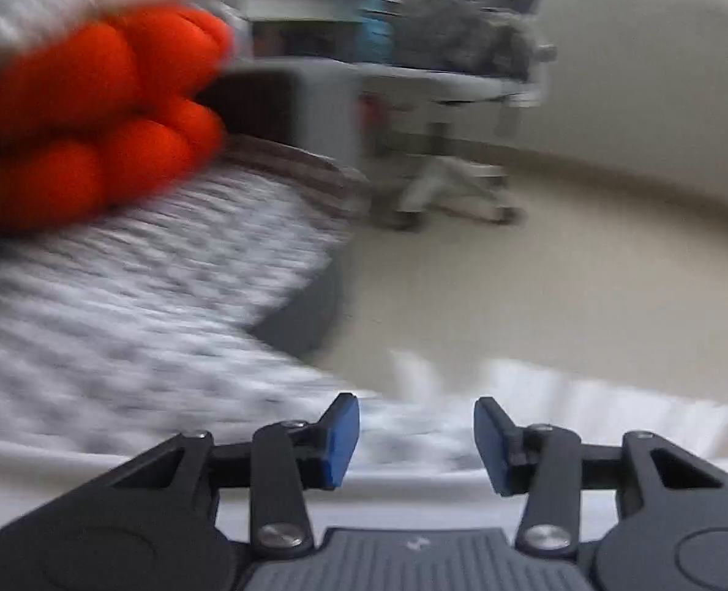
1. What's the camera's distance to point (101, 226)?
around 16.4 in
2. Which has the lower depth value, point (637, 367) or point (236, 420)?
point (236, 420)
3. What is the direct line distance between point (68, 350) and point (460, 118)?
around 78.5 in
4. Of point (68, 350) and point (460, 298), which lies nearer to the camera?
point (68, 350)
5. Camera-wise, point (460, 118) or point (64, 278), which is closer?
point (64, 278)
